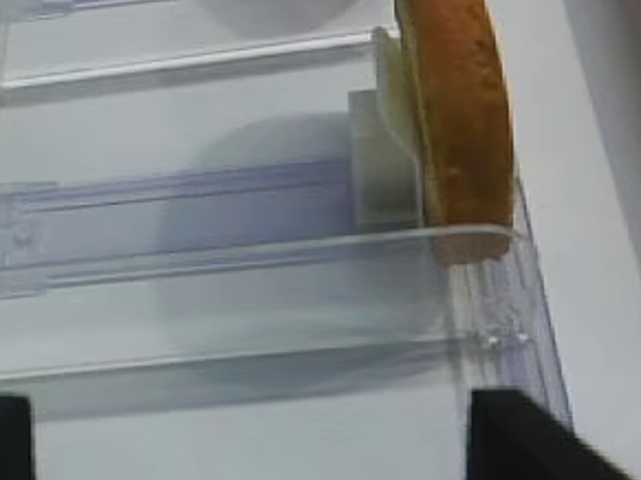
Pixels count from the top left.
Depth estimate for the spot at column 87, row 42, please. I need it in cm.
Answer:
Roughly 39.0 centimeters.
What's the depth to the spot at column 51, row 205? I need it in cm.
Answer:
It's about 35.4 centimeters away.
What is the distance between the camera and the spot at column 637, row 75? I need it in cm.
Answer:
Looks like 36.8 centimeters.
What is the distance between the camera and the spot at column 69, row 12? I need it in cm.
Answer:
Maybe 39.9 centimeters.
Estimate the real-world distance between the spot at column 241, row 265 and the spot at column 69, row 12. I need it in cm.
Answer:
My estimate is 13.2 centimeters.
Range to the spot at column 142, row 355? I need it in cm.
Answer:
About 32.5 centimeters from the camera.
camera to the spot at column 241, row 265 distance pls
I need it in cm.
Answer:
The spot at column 241, row 265 sits about 33.9 centimeters away.
